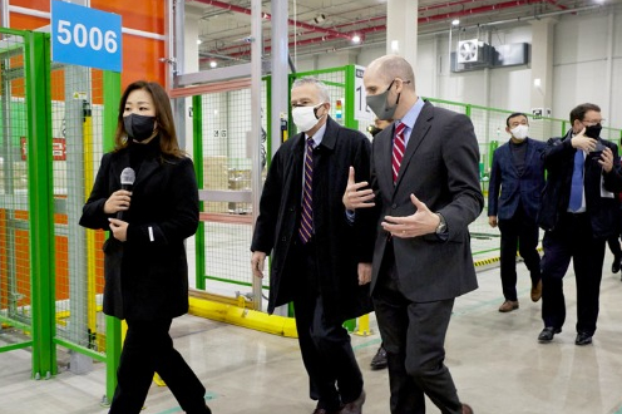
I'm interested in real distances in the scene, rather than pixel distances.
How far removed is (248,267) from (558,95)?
620 inches

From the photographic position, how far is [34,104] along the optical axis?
3.88 m

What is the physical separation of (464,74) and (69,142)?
20745 millimetres

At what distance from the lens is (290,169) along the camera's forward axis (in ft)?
10.2

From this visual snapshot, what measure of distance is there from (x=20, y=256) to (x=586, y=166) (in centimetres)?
445

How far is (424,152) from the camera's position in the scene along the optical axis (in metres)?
2.45

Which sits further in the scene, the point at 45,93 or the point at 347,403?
the point at 45,93

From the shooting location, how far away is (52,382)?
3.95 m

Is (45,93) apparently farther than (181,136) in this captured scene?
No

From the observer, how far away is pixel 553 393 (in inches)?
152

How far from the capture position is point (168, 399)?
3.63 m

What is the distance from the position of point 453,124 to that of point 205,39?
79.8 ft

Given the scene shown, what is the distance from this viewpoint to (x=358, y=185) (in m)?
2.60

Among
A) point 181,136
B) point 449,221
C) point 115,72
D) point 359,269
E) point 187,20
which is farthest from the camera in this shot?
point 187,20

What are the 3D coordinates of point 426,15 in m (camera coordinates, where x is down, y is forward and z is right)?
(-6.29, 20.52, 3.81)

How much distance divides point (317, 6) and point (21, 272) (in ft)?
58.6

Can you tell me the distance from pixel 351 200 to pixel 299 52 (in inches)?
972

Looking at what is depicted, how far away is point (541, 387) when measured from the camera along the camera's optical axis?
3.98 meters

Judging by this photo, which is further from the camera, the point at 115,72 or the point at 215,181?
the point at 215,181

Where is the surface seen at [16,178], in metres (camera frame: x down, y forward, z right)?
(-0.21, 4.48, -2.19)

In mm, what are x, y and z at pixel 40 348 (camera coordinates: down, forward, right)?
(944, 3996, -1809)

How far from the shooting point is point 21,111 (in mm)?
4755

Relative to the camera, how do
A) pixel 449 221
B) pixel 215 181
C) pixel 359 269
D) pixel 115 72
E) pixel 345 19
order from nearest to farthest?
1. pixel 449 221
2. pixel 359 269
3. pixel 115 72
4. pixel 215 181
5. pixel 345 19
